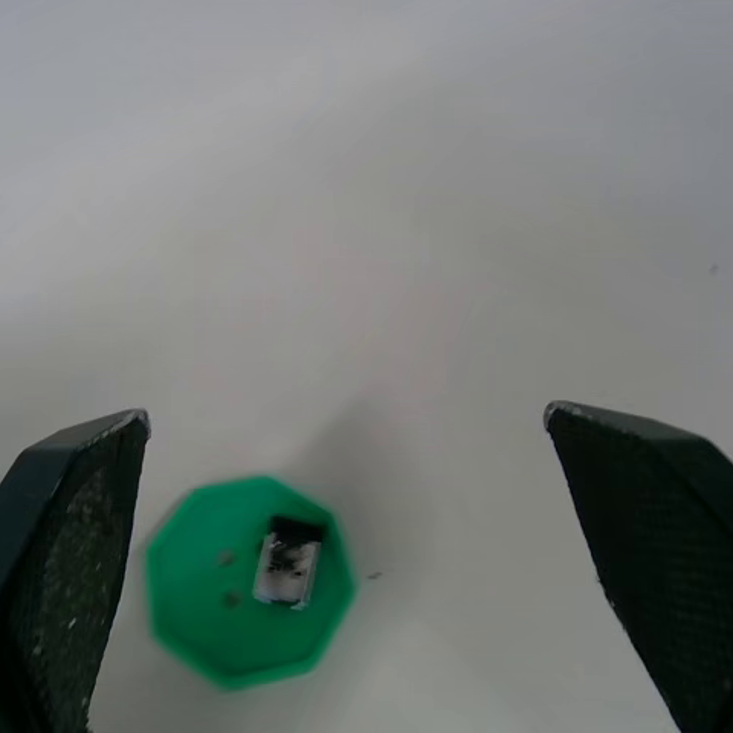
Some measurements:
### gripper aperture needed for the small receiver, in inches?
Around 0.5 inches, I'd say.

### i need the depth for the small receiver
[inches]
Around 5.4 inches.

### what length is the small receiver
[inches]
It's 0.8 inches long.

